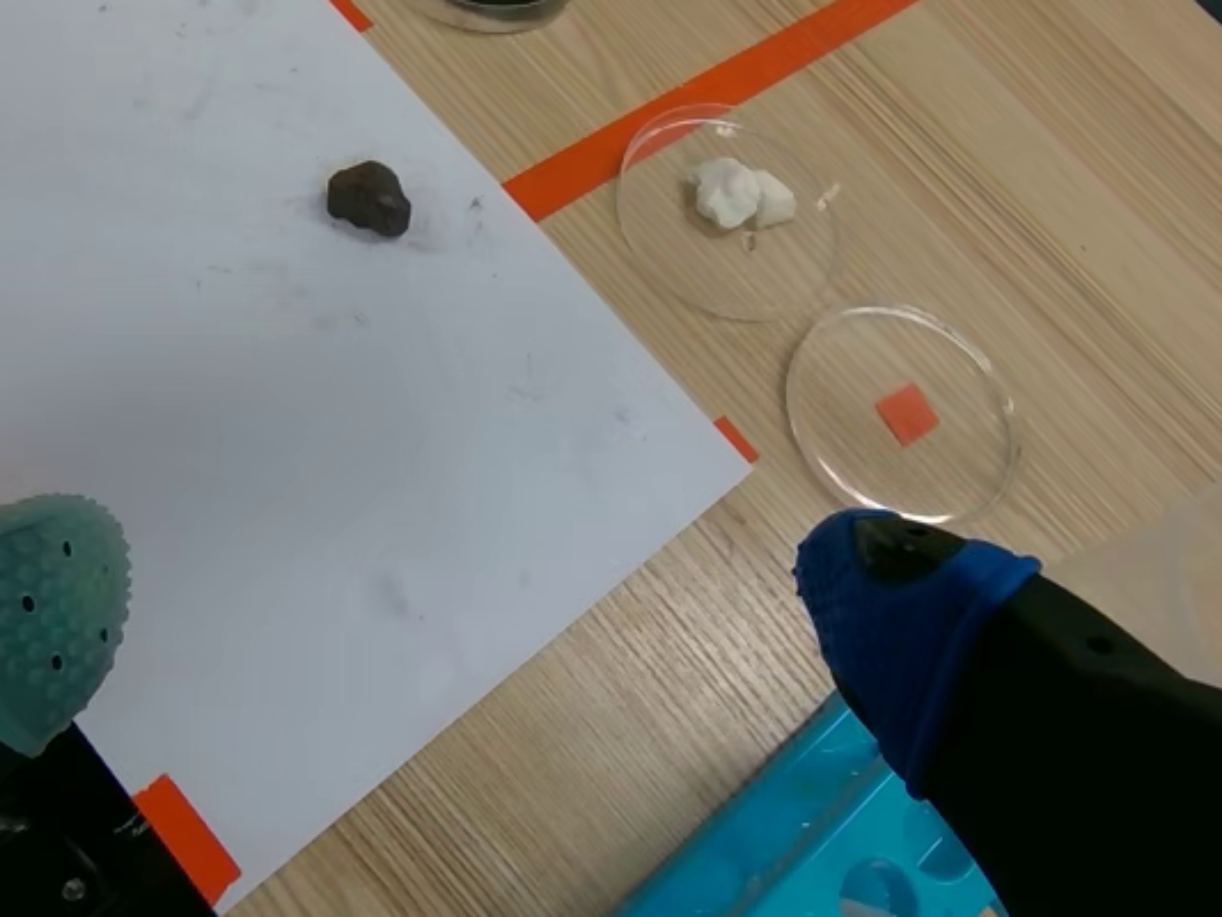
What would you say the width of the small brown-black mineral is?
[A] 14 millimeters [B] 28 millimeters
B
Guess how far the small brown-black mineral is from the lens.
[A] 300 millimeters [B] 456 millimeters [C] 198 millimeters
A
